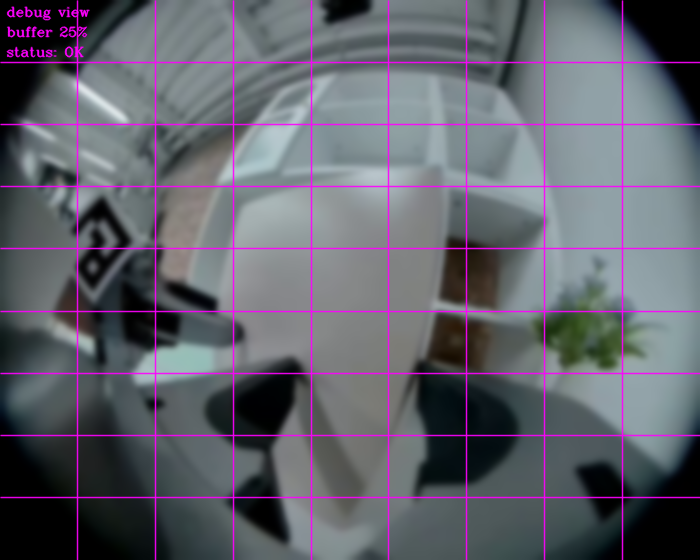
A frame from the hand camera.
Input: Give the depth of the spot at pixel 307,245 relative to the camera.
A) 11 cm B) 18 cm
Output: A)
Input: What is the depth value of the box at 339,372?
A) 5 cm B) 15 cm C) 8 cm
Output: C)
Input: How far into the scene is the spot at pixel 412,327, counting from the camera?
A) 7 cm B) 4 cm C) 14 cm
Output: A)
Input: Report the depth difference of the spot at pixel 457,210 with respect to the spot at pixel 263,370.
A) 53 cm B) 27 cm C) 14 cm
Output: B)
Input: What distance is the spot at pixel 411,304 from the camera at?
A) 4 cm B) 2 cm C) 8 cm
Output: C)
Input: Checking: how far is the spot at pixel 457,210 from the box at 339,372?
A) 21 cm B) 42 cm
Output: B)
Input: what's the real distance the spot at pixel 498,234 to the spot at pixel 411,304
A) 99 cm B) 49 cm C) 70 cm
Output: B)
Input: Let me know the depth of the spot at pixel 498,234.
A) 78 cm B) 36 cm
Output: B)
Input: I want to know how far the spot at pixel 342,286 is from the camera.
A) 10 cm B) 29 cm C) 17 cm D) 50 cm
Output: A)
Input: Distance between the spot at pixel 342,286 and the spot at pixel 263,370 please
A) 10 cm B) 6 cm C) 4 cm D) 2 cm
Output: B)
